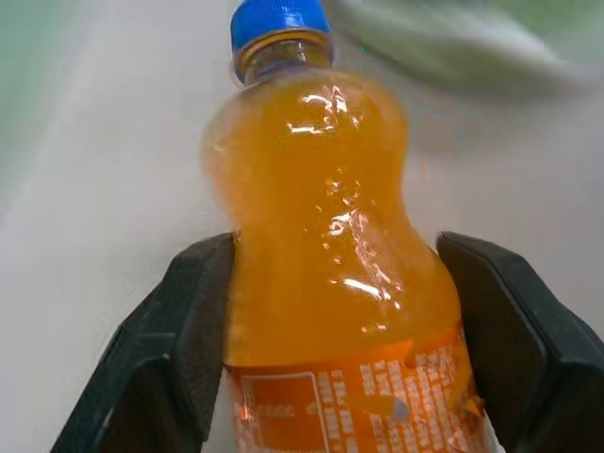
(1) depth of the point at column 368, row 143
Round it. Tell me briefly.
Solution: Its depth is about 3 inches.
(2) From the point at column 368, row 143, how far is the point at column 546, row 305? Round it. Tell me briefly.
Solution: 2 inches or so.
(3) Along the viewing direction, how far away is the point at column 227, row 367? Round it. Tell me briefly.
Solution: It's 3 inches away.
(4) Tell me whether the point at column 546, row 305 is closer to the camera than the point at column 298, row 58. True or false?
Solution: True.
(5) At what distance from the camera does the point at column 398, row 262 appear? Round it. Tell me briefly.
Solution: 3 inches from the camera.
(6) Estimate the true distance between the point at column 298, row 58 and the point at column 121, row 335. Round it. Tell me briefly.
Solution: That's roughly 3 inches.
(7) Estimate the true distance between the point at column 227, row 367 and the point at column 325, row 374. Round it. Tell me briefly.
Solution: Looks like 1 inch.
